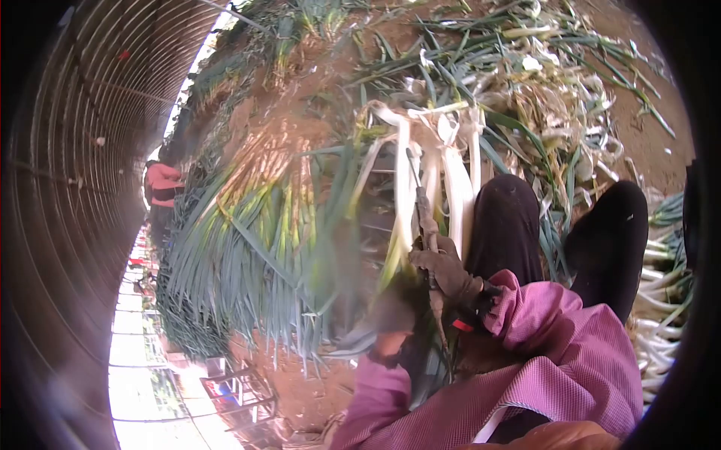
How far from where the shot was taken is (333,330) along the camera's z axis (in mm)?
638

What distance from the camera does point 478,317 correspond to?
0.961 feet

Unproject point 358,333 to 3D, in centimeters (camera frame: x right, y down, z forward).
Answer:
(1.7, 29.1, 53.3)

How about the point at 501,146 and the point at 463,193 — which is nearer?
the point at 463,193

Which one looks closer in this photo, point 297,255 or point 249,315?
point 297,255

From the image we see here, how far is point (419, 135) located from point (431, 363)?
1.660 ft

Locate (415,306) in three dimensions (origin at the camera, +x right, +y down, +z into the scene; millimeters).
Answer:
(121, 164, 400)

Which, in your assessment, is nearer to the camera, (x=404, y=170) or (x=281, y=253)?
(x=404, y=170)

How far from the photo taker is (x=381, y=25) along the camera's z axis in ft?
3.736

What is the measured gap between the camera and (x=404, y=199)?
464 mm

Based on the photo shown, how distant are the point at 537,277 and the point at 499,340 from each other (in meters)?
0.135

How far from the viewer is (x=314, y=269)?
0.680 meters

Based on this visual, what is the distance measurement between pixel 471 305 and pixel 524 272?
0.121 meters

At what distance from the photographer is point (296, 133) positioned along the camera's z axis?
0.864m

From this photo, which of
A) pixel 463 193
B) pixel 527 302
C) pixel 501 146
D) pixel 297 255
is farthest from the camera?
pixel 297 255

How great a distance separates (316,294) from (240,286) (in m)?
0.344

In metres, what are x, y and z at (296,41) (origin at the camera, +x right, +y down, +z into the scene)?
(-0.482, -1.563, 1.536)

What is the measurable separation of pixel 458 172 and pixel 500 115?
26.9cm

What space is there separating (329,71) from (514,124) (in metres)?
1.343

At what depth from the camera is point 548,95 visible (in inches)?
15.81

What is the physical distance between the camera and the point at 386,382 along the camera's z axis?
1.077 ft

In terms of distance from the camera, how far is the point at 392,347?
1.196 ft

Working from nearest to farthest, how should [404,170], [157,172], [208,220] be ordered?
[404,170] < [208,220] < [157,172]
